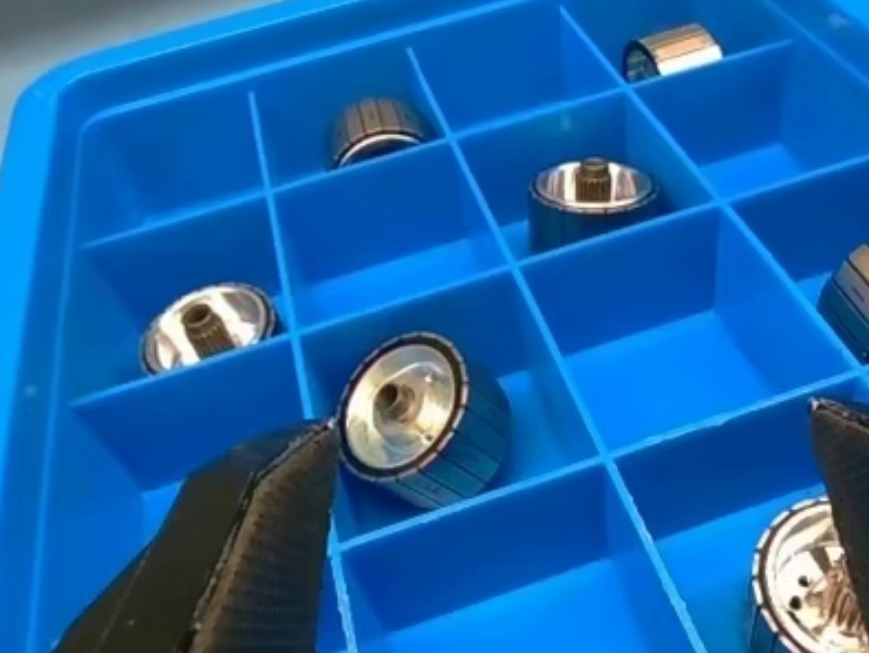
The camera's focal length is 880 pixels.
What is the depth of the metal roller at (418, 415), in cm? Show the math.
Actual size ~ 3.9 cm
Edge pixels: (352, 381), (503, 460)
Size in the image = sqrt((503 - 352)**2 + (460 - 381)**2) = 170 px
Depth = focal length * actual size / size in the image = 880 * 3.9 / 170 = 20.2 cm
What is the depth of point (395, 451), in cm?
19.0
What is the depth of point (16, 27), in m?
0.436
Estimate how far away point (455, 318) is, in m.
0.210
